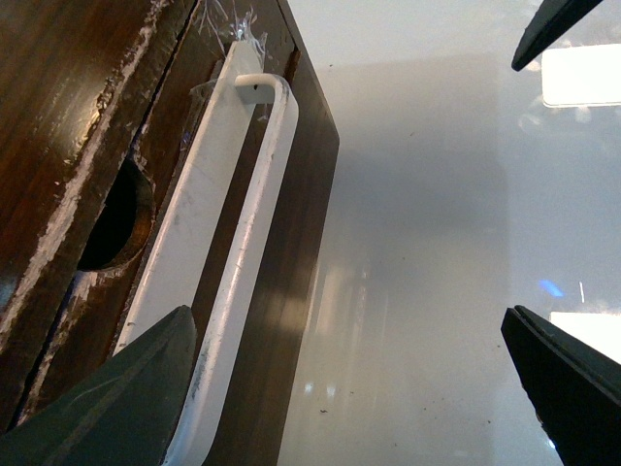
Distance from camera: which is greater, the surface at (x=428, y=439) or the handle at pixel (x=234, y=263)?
The surface at (x=428, y=439).

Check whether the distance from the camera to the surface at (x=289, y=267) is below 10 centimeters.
No.

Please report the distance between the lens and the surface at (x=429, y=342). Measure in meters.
About 0.27 meters.

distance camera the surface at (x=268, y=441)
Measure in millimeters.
About 249 millimeters.

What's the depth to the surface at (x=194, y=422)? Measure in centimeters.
About 12 centimeters.

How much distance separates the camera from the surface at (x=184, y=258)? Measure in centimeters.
About 15 centimeters.

